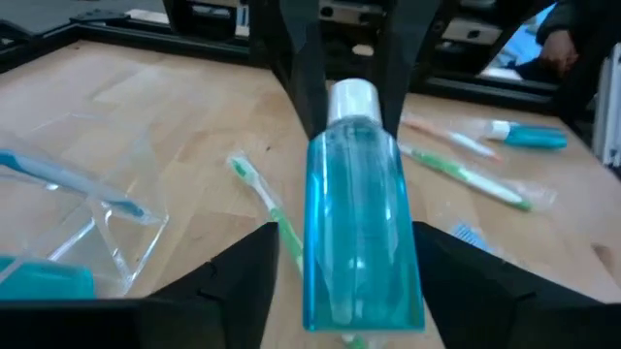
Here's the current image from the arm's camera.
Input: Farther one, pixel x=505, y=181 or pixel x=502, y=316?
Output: Looks like pixel x=505, y=181.
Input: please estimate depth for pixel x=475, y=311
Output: About 7.0 cm.
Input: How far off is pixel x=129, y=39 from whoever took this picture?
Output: Depth: 45.6 cm.
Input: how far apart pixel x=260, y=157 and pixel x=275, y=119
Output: Approximately 7.1 cm.
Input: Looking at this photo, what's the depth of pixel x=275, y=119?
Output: I'd estimate 35.6 cm.
